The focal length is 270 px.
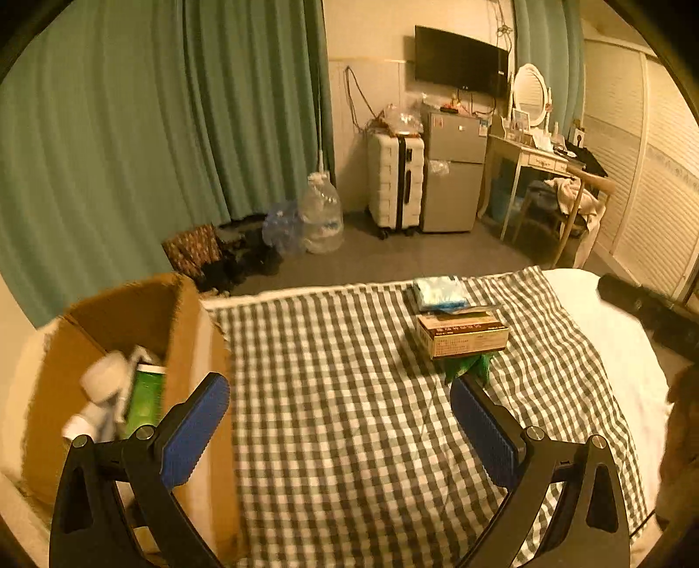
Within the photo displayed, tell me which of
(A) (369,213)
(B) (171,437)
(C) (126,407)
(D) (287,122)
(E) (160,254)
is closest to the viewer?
(B) (171,437)

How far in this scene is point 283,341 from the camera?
13.23 inches

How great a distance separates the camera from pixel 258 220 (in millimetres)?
1867

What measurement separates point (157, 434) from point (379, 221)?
5.104 ft

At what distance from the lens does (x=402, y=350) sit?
32.2 cm

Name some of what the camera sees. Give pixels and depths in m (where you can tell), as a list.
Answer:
- water jug [321, 214]
- cardboard box [131, 332]: 0.259 m
- green wrapper [470, 367]
- blue tissue pack [439, 293]: 0.351 m
- white suitcase [396, 179]: 1.321 m
- brown medicine box [463, 337]: 0.262 m

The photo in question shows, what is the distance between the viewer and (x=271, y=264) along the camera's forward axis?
4.506ft

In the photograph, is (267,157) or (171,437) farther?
(267,157)

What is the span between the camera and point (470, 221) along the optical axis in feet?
5.02

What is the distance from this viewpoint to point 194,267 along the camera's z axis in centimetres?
132.6

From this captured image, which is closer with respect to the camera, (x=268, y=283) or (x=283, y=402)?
(x=283, y=402)

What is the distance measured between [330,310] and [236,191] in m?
1.69

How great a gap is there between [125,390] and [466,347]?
0.38 metres

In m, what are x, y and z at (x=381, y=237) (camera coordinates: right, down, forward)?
(0.257, -0.367, 1.563)

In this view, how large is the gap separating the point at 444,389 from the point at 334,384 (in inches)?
4.98

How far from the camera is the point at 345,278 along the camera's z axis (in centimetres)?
132.6

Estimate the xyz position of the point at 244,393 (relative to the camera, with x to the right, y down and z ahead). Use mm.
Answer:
(-110, 110, 289)

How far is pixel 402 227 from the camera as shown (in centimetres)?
153.9
